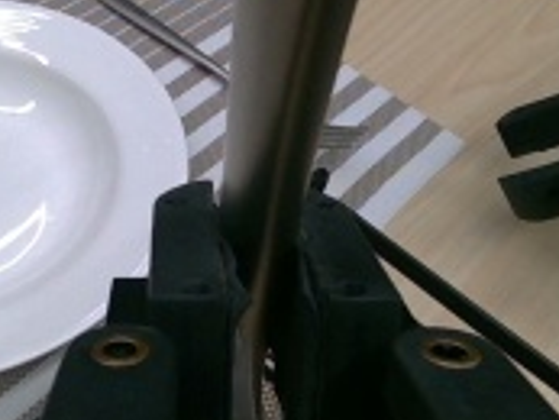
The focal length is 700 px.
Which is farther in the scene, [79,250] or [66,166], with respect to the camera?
[66,166]

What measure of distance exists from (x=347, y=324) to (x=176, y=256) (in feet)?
0.073

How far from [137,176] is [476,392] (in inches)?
9.88

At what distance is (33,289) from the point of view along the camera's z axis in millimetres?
270

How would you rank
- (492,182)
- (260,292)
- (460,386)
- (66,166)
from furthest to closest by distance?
(492,182) > (66,166) > (260,292) > (460,386)

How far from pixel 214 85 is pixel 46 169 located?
109 mm

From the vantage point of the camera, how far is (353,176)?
0.366 m

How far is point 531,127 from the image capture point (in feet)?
1.109

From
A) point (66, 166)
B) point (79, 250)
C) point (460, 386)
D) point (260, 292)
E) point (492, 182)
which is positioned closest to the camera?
point (460, 386)

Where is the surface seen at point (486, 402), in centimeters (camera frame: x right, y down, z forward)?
(1.9, 1.8, 6.7)

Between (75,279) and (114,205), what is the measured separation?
42 mm

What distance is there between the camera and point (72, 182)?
0.319 metres

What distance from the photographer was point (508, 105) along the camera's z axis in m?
0.420

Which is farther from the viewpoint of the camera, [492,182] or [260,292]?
[492,182]

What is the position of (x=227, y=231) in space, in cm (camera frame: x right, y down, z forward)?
(-0.7, 0.3, 9.1)

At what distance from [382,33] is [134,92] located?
0.180 meters

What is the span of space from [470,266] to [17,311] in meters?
0.208

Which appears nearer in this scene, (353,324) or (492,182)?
(353,324)

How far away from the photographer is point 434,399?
0.067 metres

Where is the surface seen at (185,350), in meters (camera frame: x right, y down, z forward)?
(-0.011, 0.016, 0.078)

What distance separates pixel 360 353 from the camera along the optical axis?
0.265ft

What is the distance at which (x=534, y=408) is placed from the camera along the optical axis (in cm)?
6.7

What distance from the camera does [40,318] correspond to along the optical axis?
0.252 meters
